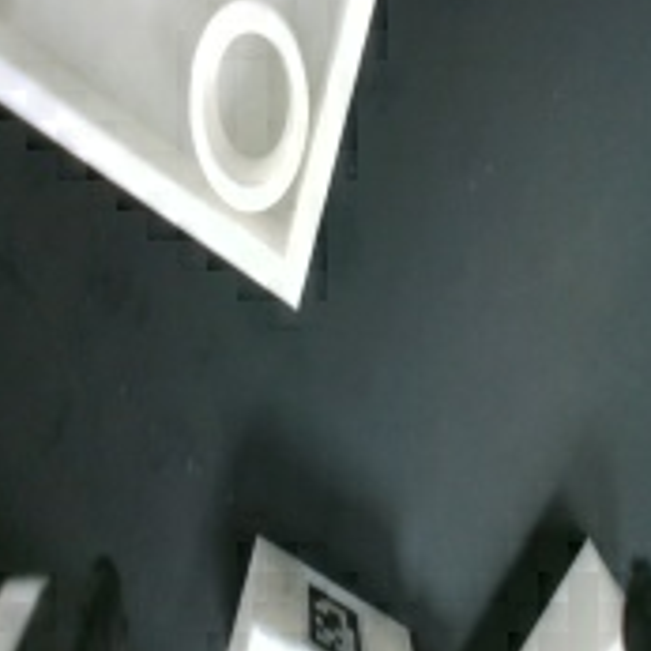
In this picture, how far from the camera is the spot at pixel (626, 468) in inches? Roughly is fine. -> ~9 in
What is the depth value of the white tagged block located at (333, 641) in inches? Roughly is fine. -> ~8 in
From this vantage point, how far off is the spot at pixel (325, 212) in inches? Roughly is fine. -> ~8 in
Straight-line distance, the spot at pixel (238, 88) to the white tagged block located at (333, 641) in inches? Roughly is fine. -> ~4 in
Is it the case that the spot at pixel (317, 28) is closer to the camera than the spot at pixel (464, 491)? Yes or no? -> Yes
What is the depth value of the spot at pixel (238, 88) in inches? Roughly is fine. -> ~7 in
